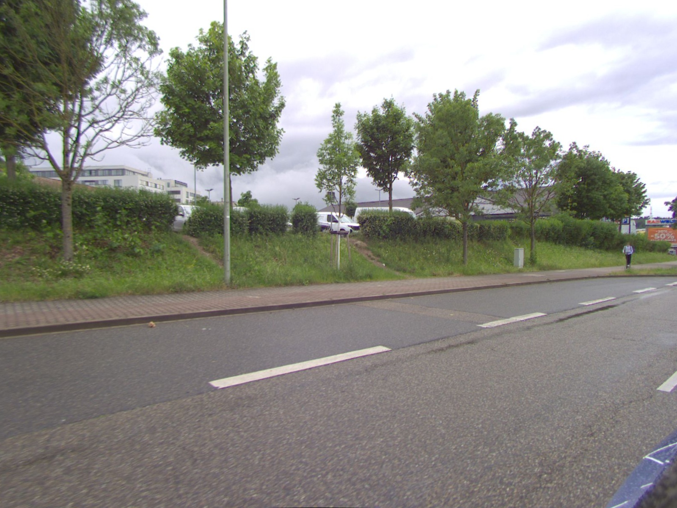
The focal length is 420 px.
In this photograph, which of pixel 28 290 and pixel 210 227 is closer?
pixel 28 290

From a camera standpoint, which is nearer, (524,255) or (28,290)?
(28,290)

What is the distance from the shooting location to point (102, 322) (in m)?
7.33

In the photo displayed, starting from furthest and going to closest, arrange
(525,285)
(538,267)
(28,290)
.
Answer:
(538,267)
(525,285)
(28,290)

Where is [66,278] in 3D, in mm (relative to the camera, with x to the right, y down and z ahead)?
(-6773, 579, 10182)

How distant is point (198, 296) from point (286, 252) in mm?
7085

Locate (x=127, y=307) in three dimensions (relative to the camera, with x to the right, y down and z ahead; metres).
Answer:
(-4.49, 1.09, 8.76)

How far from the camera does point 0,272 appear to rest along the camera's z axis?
10.3 metres

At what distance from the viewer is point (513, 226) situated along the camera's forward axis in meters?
35.5

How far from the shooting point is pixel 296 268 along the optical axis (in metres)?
14.3

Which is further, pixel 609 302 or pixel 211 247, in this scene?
pixel 211 247

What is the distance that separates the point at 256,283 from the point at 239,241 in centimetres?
381

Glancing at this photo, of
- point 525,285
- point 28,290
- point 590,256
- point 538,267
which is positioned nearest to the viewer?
point 28,290

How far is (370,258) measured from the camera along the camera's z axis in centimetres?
2077

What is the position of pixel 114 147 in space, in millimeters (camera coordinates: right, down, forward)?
(-6196, -2839, 11321)

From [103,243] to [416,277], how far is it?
1166cm

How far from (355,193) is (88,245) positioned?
9.39 meters

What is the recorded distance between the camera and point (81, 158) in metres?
10.7

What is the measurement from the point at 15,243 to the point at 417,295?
11750mm

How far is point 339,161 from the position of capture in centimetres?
1556

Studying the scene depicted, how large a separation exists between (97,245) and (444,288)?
1110 cm

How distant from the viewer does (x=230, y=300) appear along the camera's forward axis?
9986 millimetres

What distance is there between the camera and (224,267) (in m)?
12.1
